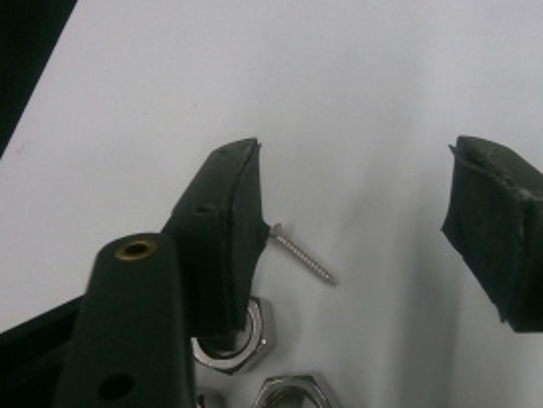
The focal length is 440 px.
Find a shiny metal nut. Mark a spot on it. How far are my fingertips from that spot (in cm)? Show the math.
Where the fingertips would meet: pixel (359, 208), depth ≈ 11.2 cm
Shiny metal nut: pixel (256, 338), depth ≈ 11.1 cm
Ahead = object depth - fingertip depth = 11.1 - 11.2 = -0.1 cm
Right of the fingertips ≈ -2.6 cm
Down from the fingertips ≈ 3.3 cm
Straight-line distance = √(ahead² + right² + down²) = √((-0.1)² + (-2.6)² + 3.3²) = 4.2 cm
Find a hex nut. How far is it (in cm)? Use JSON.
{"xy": [208, 398], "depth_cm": 11.5}
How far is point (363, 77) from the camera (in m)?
0.15
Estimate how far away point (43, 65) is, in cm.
19.5
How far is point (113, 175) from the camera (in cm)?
14.6
